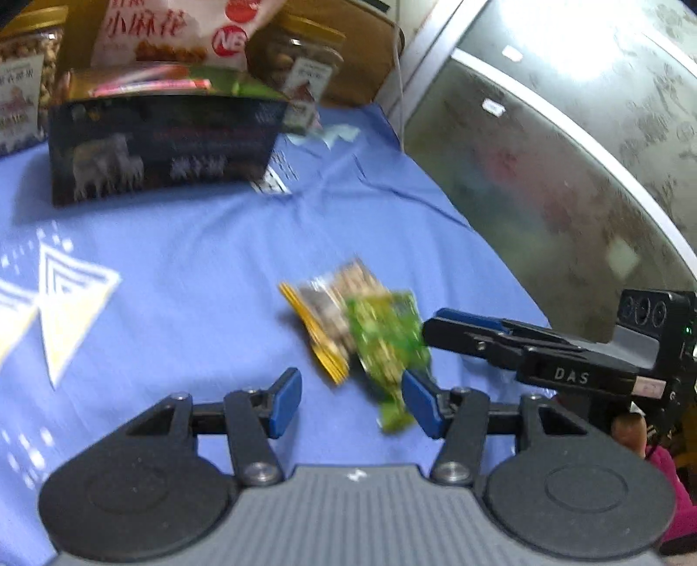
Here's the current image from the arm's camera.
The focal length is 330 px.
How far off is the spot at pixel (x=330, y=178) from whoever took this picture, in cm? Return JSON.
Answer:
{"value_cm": 32.5}
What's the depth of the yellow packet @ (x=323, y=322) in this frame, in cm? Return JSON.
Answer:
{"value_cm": 18.6}
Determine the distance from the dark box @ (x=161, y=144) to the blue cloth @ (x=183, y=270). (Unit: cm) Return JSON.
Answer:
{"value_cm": 10.6}
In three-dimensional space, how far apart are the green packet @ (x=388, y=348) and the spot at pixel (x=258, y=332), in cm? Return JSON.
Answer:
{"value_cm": 7.4}
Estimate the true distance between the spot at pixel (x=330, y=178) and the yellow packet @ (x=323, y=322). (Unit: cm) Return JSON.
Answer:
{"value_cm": 19.8}
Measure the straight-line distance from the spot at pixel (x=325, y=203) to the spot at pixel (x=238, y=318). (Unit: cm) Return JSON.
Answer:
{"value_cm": 16.4}
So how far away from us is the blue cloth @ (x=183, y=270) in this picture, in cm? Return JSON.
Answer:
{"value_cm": 18.0}
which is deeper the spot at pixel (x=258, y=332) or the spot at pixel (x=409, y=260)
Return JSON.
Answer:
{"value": "spot at pixel (x=409, y=260)"}
